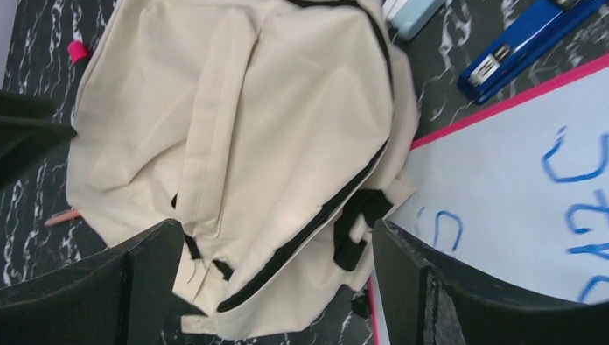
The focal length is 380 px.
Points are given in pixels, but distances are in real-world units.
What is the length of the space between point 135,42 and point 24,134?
17.6 cm

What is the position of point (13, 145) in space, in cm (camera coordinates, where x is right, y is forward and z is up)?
(-22.7, 28.8, 2.1)

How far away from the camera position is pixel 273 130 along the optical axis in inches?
13.53

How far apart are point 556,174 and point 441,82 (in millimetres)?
201

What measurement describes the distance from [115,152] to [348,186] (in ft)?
1.007

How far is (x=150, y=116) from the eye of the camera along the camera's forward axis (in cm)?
37.5

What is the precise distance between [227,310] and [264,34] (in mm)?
225

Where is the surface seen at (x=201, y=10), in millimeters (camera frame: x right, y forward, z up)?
(-99, 364, 155)

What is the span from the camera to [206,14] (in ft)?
1.178

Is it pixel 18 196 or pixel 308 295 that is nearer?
pixel 308 295

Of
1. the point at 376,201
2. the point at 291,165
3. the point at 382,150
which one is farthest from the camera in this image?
the point at 291,165

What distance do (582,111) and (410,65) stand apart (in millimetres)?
221

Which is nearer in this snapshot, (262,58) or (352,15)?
(352,15)

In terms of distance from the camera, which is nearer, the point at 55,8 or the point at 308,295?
the point at 308,295

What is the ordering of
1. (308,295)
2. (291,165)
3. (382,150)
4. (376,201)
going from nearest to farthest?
1. (382,150)
2. (376,201)
3. (308,295)
4. (291,165)

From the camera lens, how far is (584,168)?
182 millimetres

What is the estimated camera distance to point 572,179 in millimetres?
187

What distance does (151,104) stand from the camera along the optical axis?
1.195 feet

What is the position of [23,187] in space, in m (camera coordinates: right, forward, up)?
(-0.475, 0.622, -0.026)

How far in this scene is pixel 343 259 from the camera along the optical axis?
0.300 meters

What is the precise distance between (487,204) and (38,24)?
0.734 metres

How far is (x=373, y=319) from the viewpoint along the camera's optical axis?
0.362m

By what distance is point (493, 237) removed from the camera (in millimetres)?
231
